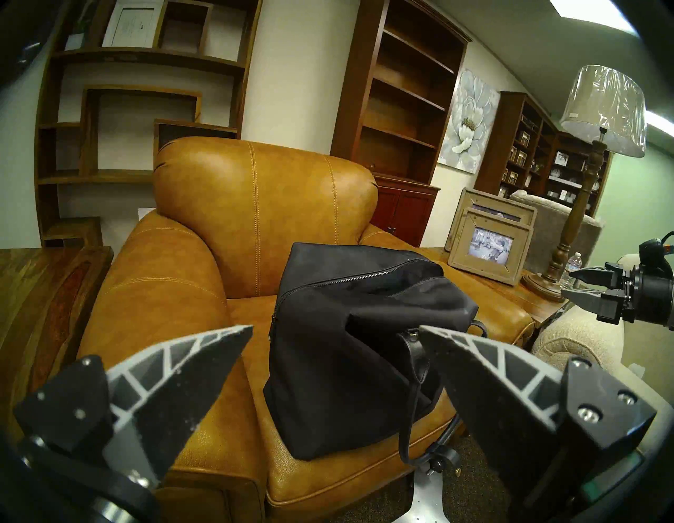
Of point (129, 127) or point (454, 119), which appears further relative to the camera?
point (454, 119)

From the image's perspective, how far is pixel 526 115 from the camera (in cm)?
270.0

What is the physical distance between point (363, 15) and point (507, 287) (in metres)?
1.963

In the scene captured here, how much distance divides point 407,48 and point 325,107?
74.5 centimetres

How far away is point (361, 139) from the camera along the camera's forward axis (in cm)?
204.4

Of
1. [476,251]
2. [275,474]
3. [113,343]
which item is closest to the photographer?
[113,343]

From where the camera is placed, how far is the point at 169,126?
119.9 centimetres

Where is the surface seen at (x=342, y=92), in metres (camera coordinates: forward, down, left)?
(1.786, -1.231, -0.053)

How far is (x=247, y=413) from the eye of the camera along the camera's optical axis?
1.042ft

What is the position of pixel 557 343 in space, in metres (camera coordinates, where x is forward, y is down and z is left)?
(0.671, 0.253, -0.672)

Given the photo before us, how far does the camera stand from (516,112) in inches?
97.69

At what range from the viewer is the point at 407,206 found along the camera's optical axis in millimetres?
2081

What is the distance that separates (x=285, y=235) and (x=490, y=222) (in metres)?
0.821

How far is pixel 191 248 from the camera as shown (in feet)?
2.063

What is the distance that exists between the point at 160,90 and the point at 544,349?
1944mm

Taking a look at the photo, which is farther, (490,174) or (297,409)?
(490,174)

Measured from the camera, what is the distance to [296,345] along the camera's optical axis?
1.103ft
